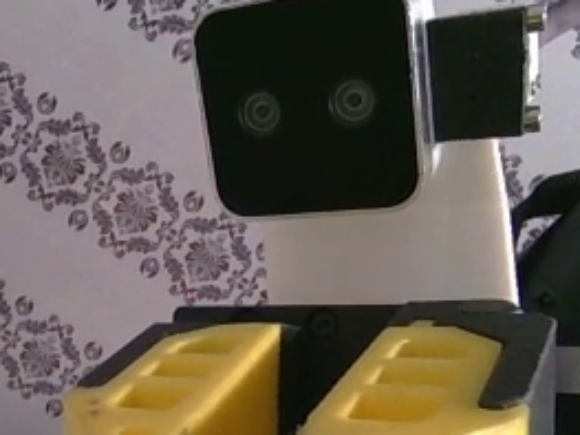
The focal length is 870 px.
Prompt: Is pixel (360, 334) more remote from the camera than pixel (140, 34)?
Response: no

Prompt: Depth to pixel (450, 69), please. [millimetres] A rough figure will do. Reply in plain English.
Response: Measured from the camera, pixel (450, 69) is 172 millimeters away.

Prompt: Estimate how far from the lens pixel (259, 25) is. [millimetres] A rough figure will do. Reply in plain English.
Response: In this image, the depth of pixel (259, 25) is roughly 175 millimeters.

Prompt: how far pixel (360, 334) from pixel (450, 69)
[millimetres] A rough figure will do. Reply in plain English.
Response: Pixel (360, 334) and pixel (450, 69) are 51 millimeters apart.

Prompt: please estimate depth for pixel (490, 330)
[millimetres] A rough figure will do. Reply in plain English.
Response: In this image, the depth of pixel (490, 330) is roughly 144 millimeters.

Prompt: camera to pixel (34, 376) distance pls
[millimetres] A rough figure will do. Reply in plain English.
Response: Pixel (34, 376) has a depth from the camera of 616 millimeters.

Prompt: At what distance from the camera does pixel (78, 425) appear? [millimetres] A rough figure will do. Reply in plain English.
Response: Seen from the camera, pixel (78, 425) lies at a depth of 118 millimeters.

